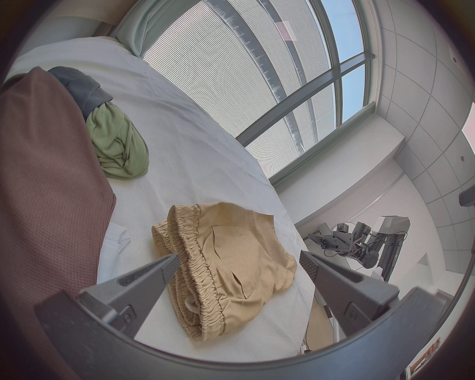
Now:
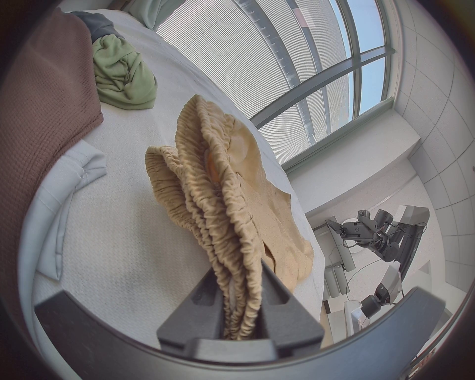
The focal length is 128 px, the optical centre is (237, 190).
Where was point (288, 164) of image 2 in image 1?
[279, 175]
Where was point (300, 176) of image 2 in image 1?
[291, 185]
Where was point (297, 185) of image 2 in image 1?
[288, 195]
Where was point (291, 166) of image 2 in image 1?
[282, 177]
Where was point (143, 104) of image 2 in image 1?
[140, 173]
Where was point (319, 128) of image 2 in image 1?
[307, 136]
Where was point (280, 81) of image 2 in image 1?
[267, 95]
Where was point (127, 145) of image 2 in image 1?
[137, 214]
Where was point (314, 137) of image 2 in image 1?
[302, 146]
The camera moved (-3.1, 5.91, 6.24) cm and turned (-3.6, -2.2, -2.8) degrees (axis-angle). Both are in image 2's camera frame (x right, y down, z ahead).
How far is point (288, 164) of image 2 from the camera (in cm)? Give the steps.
In image 1: (279, 175)
Lens distortion: small
With the camera's turn undone = (279, 175) rotated by (3.6, 2.2, 2.8) degrees = (286, 169)
Parallax in y = 169 − 164 = 5 px, too small to triangulate
Estimated depth ≈ 193.1 cm
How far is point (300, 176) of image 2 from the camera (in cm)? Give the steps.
In image 1: (291, 185)
Lens distortion: small
With the camera's turn undone = (291, 185) rotated by (3.6, 2.2, 2.8) degrees = (297, 180)
Parallax in y = 180 − 176 = 4 px, too small to triangulate
Estimated depth ≈ 193.7 cm
